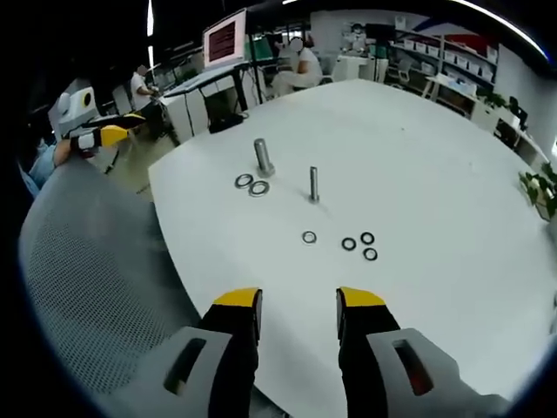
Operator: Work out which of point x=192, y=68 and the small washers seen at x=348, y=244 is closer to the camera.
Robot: The small washers seen at x=348, y=244.
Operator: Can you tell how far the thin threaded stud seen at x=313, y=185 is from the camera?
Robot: 250 millimetres.
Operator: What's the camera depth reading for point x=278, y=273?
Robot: 208 millimetres.
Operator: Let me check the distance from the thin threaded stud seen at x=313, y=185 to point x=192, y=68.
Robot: 3855 millimetres.
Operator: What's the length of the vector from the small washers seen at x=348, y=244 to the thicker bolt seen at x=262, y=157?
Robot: 193 millimetres.
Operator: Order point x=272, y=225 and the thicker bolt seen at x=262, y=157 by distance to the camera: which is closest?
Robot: Point x=272, y=225.
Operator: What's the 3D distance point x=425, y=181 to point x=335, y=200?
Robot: 190 millimetres.
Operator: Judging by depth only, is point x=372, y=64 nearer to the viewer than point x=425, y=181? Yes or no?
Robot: No.
